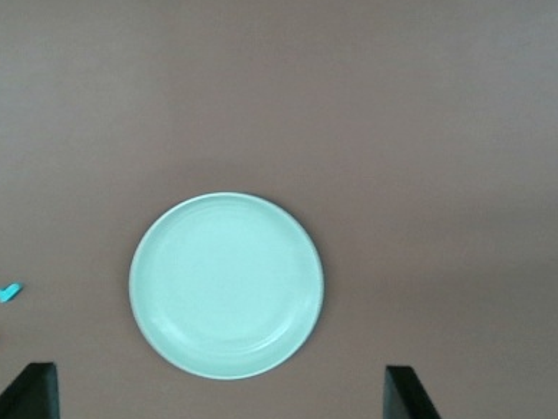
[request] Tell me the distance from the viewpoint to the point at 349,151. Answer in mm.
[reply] 584
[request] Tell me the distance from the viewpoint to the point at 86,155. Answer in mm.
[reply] 578
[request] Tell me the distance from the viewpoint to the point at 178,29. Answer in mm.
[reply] 560
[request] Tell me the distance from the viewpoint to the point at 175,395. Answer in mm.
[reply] 623
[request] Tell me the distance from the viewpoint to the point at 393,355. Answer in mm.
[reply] 620
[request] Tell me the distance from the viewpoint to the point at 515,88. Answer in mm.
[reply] 577
